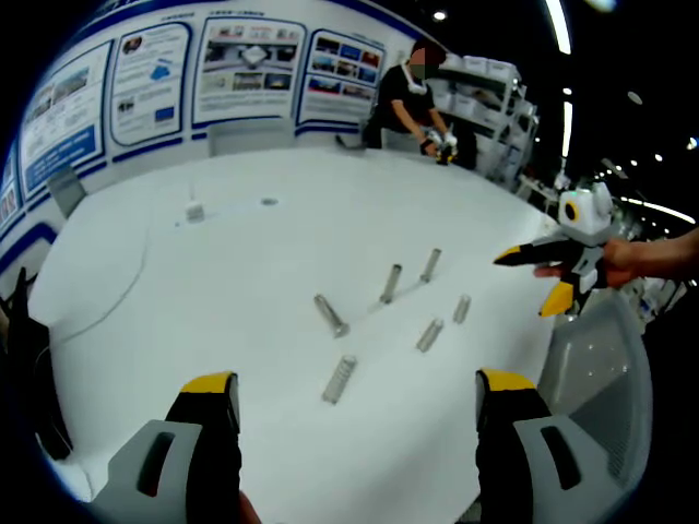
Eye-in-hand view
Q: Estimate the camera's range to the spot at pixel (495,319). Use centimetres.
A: Close to 31.1 cm.
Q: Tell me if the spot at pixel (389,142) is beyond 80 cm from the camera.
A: Yes
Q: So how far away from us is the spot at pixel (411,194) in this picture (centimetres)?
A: Maybe 68.3 cm.
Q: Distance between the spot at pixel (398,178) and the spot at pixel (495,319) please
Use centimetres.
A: About 65.9 cm apart.
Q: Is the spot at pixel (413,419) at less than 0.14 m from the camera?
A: No
